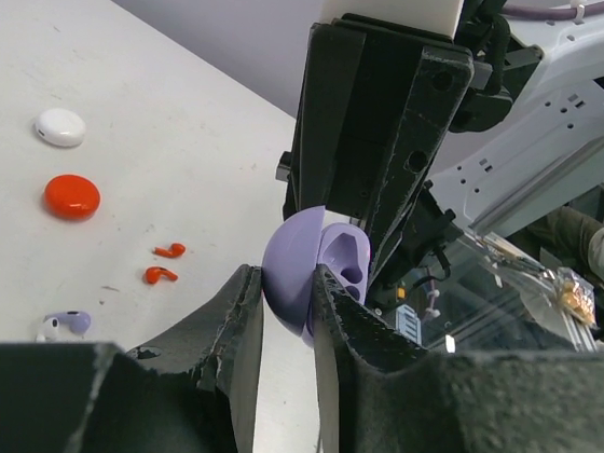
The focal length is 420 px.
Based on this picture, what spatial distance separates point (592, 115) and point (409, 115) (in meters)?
0.361

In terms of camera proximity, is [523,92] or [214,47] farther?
[214,47]

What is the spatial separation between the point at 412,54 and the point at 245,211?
385 mm

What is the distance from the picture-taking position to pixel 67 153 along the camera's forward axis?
1.455ft

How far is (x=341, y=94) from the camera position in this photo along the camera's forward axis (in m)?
0.177

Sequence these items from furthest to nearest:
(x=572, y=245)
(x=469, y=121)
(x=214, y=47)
1. (x=572, y=245)
2. (x=214, y=47)
3. (x=469, y=121)

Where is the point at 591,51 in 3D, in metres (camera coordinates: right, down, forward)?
(0.220, -0.134, 0.326)

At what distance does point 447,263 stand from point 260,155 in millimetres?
306

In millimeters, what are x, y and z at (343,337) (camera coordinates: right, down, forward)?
(8, 22, 84)

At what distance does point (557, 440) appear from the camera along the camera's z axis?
3.0 centimetres

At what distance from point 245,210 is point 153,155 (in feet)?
0.432

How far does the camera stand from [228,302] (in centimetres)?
10.5

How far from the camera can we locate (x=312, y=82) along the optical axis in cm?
17.8

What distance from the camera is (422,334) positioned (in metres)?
0.578

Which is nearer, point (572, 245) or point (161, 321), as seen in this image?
point (161, 321)

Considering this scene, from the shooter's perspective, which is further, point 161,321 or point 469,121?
point 161,321

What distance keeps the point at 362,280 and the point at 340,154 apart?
0.077 m

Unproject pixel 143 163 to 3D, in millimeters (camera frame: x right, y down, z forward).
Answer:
(-189, -75, 496)

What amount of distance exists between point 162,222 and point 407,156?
0.341 meters

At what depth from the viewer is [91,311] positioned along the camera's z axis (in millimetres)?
353

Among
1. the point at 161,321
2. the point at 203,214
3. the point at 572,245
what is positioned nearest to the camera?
the point at 161,321

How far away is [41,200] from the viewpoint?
39.2 cm

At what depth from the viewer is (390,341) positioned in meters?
0.082
